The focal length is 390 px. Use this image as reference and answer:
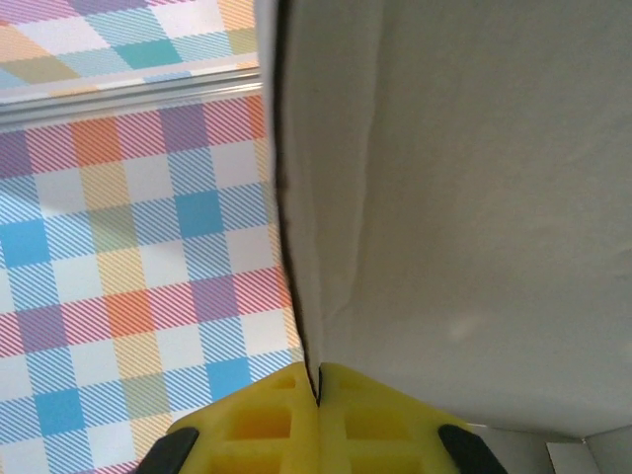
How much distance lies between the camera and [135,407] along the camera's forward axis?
0.791 metres

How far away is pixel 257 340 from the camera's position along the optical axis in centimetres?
80.0

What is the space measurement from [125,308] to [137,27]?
51.7 centimetres

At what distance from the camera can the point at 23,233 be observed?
2.499ft

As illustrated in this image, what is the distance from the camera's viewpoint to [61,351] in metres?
0.776

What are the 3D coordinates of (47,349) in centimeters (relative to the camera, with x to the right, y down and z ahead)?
(-53.2, 22.3, 77.5)

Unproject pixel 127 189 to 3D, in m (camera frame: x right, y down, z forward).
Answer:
(-0.366, -0.098, 0.771)

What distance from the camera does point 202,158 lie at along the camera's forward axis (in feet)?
2.552

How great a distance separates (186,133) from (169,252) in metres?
0.240

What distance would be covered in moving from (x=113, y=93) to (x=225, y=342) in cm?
53.5

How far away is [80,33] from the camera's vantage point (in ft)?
1.756

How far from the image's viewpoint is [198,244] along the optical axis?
0.784 metres

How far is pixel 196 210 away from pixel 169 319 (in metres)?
0.228

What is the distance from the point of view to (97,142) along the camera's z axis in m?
0.762
